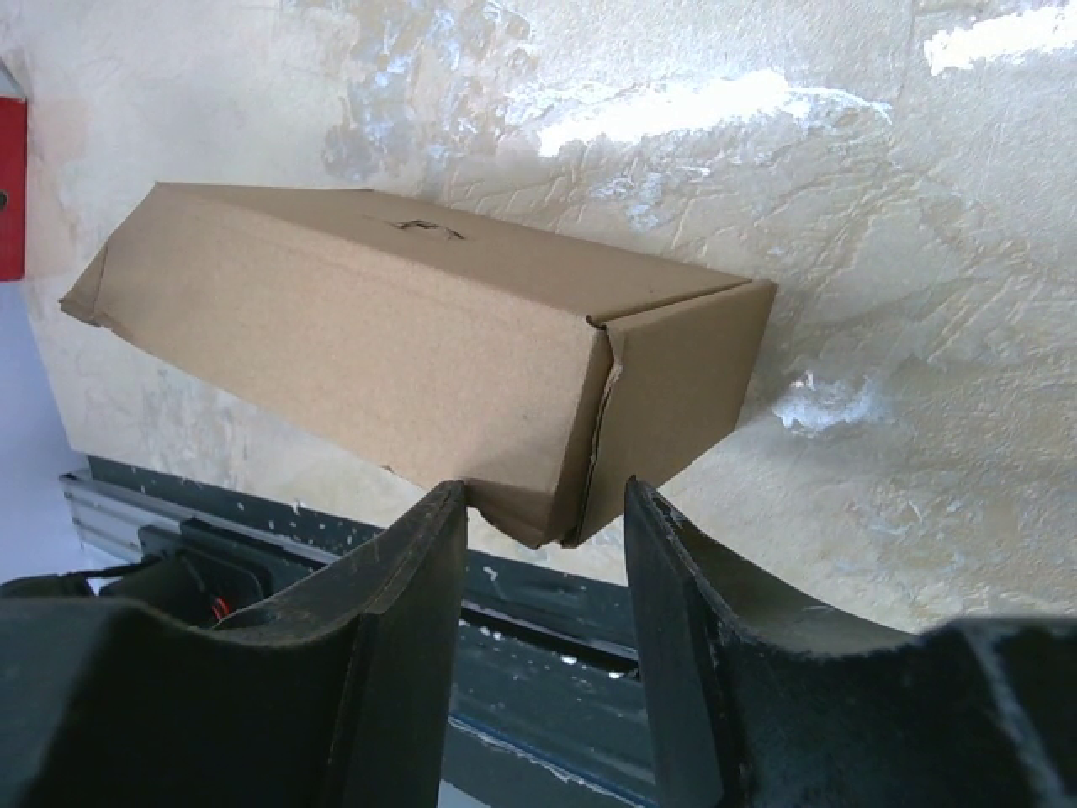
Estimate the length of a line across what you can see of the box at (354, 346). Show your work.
Real size ~ 21.6 cm
Edges: (76, 283), (727, 432)
Size in the image = sqrt((727 - 76)**2 + (432 - 283)**2) = 668 px
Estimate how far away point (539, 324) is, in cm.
13.4
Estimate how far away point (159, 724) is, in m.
0.04
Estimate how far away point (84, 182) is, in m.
0.46
